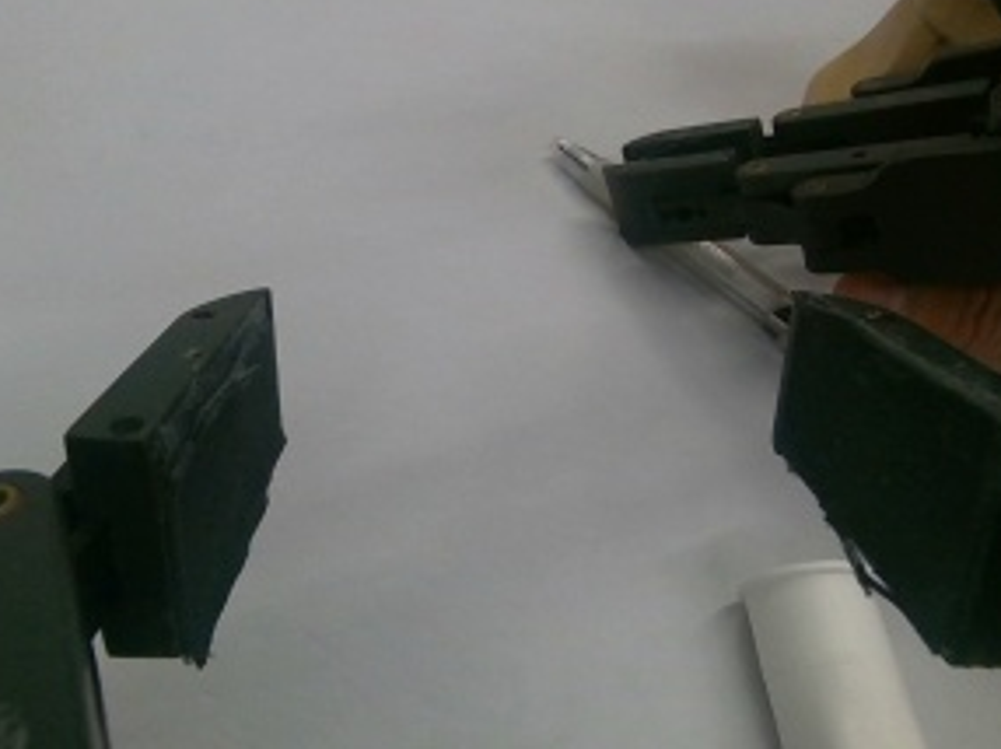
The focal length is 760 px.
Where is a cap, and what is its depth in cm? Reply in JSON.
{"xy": [827, 659], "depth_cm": 13.7}
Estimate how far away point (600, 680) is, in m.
0.147
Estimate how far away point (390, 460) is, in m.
0.166
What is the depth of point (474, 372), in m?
0.185
